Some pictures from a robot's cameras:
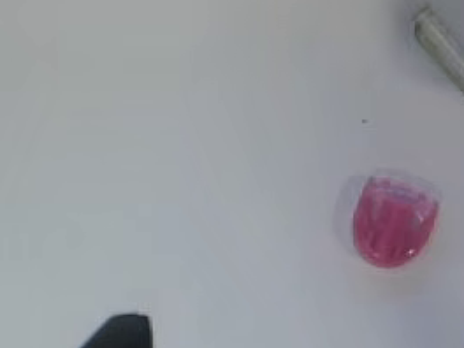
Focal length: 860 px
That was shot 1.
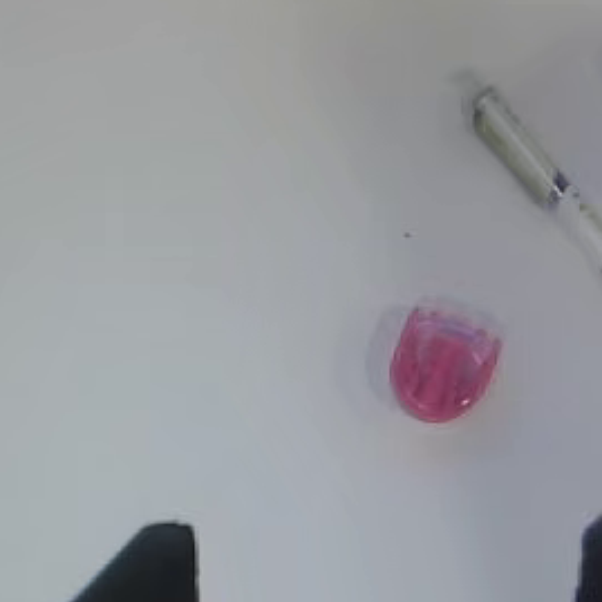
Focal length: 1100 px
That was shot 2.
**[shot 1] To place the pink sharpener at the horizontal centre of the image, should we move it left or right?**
left

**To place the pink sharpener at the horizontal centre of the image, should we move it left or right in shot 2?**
left

